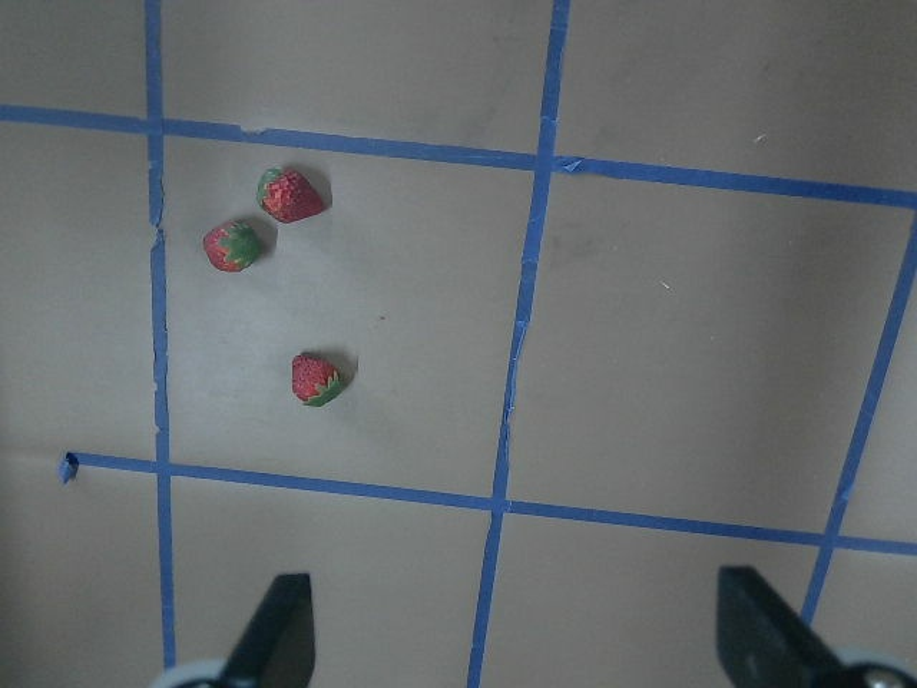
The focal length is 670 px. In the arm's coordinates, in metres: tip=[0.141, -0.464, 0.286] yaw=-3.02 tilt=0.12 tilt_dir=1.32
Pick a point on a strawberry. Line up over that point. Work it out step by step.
Strawberry: pixel (288, 197)
Where the gripper would land: (501, 340)
Error right in the image ≈ -0.125 m
Error up in the image ≈ 0.096 m
Image right, in the arm's axes = (cos(yaw), sin(yaw)) = (cos(-3.02), sin(-3.02)) = (-0.993, -0.121)
Image up, in the arm's axes = (-sin(yaw), cos(yaw)) = (0.121, -0.993)
Move = error right × image right + error up × image up = -0.125 × (-0.993, -0.121) + 0.096 × (0.121, -0.993) = (0.136, -0.080) m
Goal = tip + move = (0.141, -0.464) + (0.136, -0.080) = (0.277, -0.544) m
Length of the move = √(0.136² + (-0.080)²) = 0.158 m
Lined up before moving (within 0.02 m)? 0.158 ≥ 0.02, so no
